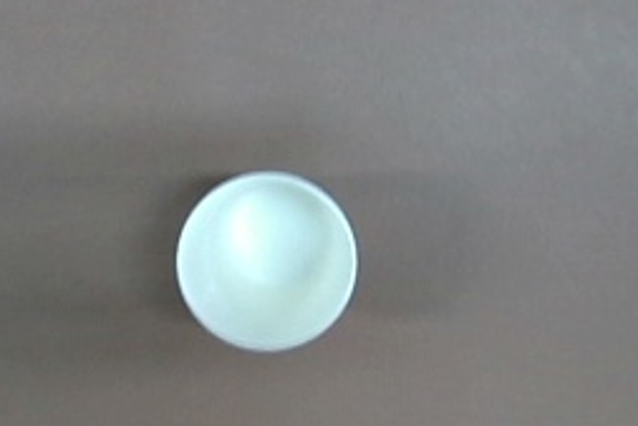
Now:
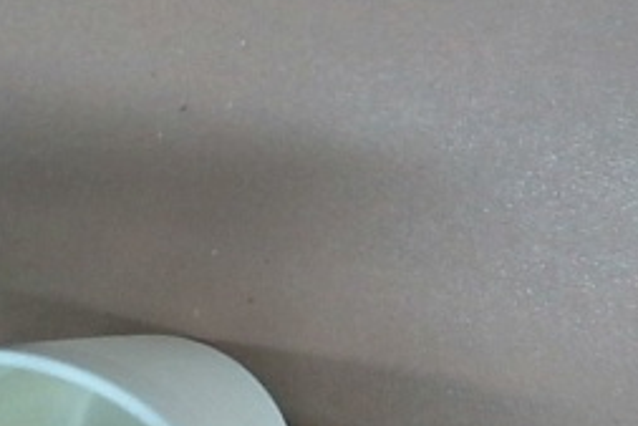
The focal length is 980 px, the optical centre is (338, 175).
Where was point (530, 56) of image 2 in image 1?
[397, 35]
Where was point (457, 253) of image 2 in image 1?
[385, 122]
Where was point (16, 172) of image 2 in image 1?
[199, 129]
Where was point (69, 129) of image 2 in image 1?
[216, 107]
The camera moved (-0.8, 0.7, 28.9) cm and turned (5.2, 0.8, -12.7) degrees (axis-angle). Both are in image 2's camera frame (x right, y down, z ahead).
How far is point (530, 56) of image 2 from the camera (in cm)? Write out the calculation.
In image 1: (397, 35)
Lens distortion: small
With the camera's turn undone = (397, 35) rotated by (-5.2, -0.8, 12.7) degrees = (402, 139)
Shift in x = 402 - 530 = -128 px
Pixels from centre = 402 - 338 = 64 px
Depth = (focal length × move right - pixels from centre × move ahead) / shift = (980 × (-0.8) - 64 × 28.9) / (-128) = (-784 - 1849.6) / (-128) = -2633.6 / (-128) = 20.6 cm
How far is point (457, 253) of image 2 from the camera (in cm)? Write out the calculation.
In image 1: (385, 122)
Lens distortion: small
With the camera's turn undone = (385, 122) rotated by (-5.2, -0.8, 12.7) degrees = (372, 220)
Shift in x = 372 - 457 = -85 px
Pixels from centre = 372 - 338 = 34 px
Depth = (focal length × move right - pixels from centre × move ahead) / shift = (980 × (-0.8) - 34 × 28.9) / (-85) = (-784 - 982.6) / (-85) = -1766.6 / (-85) = 20.8 cm
